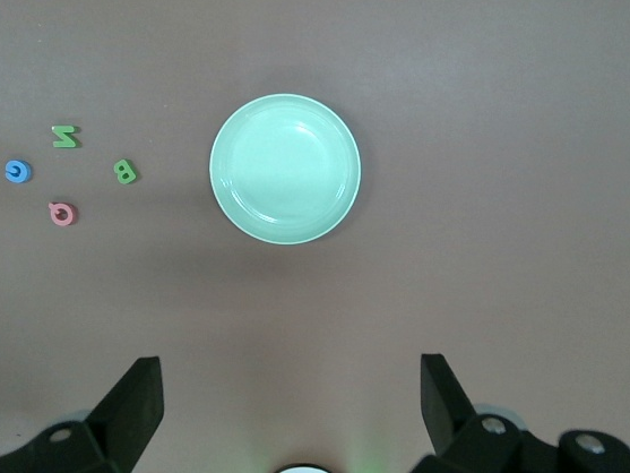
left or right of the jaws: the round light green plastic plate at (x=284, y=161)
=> left
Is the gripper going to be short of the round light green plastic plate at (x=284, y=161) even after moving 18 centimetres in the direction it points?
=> yes
